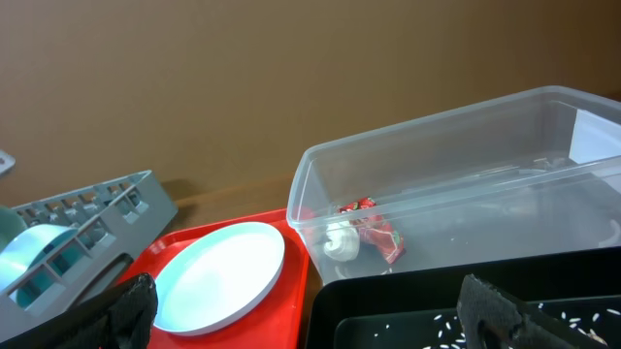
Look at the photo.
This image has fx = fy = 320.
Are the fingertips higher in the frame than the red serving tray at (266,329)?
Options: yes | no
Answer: yes
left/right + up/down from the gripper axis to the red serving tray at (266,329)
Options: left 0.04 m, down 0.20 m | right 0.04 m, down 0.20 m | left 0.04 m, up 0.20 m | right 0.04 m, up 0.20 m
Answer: left 0.04 m, down 0.20 m
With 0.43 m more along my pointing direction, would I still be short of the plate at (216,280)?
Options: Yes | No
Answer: No
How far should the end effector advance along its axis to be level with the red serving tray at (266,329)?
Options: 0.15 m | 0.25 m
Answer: 0.15 m
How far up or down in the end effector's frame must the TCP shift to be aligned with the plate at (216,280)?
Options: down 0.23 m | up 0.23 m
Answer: down 0.23 m
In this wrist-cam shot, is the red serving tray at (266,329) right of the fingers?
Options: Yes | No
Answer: No
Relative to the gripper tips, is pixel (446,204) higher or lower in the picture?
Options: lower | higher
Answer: higher
